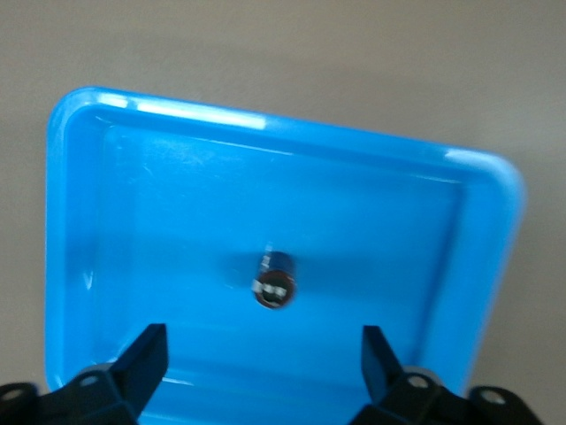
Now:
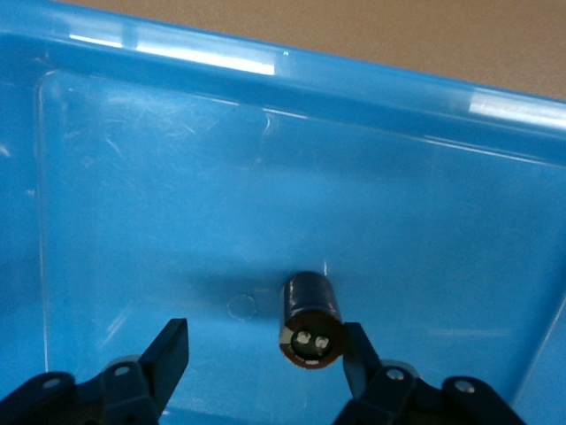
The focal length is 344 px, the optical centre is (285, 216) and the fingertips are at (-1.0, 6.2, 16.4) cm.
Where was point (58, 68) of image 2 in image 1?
[116, 124]
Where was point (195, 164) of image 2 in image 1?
[200, 181]
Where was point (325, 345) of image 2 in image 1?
[283, 294]
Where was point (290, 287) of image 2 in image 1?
[263, 258]
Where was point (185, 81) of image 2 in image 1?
[194, 130]
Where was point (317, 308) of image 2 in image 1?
[277, 269]
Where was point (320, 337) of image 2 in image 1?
[280, 289]
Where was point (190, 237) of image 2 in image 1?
[197, 229]
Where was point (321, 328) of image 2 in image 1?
[281, 282]
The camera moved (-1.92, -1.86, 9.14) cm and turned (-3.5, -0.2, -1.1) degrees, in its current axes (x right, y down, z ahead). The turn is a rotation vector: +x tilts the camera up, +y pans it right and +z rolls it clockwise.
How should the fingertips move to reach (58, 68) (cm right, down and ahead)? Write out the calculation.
Same point in image 1: (116, 124)
Lens distortion: small
With the camera's turn undone = (116, 124) rotated by (3.5, 0.2, 1.1) degrees = (116, 98)
Disparity in x = 116 - 58 = 58 px
Pixels from centre = 116 - 285 = -169 px
Depth = (focal length · move right - pixels from centre · move ahead) / disparity = (344 · (-1.92) - (-169) · 9.14) / 58 = (-660.48 - (-1544.66)) / 58 = 884.18 / 58 = 15.2 cm
Right of the camera ≈ -10.2 cm
Down from the camera ≈ -6.6 cm
From the fingertips = (right, down, depth) - fingertips = (-10.2, -6.6, 15.2) - (-1.0, 6.2, 16.4) = (-9.2, -12.8, -1.2) cm
Between the fingers? no
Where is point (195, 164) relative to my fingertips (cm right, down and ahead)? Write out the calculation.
Same point in image 1: (200, 181)
Lens distortion: small
With the camera's turn undone = (200, 181) rotated by (3.5, 0.2, 1.1) degrees = (201, 158)
Disparity in x = 201 - 195 = 6 px, too small to triangulate
Estimated depth ≈ 16.8 cm
Right of the camera = (x - centre x) · depth / focal length = (195 - 285) · 16.8 / 344 = -4.4 cm
Down from the camera = (y - centre y) · depth / focal length = (164 - 216) · 16.8 / 344 = -2.5 cm
From the fingertips = (right, down, depth) - fingertips = (-4.4, -2.5, 16.8) - (-1.0, 6.2, 16.4) = (-3.4, -8.7, 0.4) cm
Between the fingers? no
